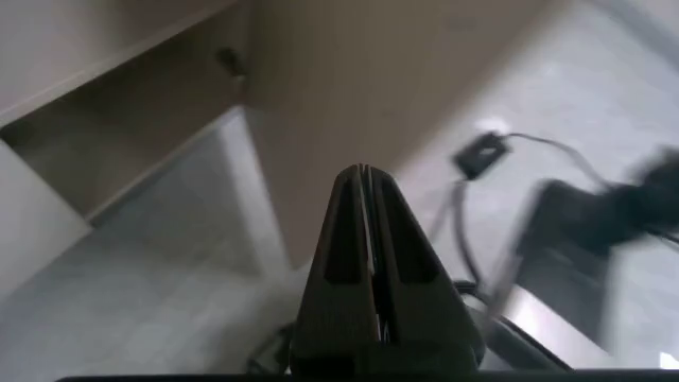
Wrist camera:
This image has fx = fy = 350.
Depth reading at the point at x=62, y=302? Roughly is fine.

0.59 metres

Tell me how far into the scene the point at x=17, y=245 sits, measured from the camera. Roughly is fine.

0.47 metres

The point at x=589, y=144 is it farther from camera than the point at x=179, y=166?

yes

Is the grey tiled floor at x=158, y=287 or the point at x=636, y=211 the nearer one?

the point at x=636, y=211

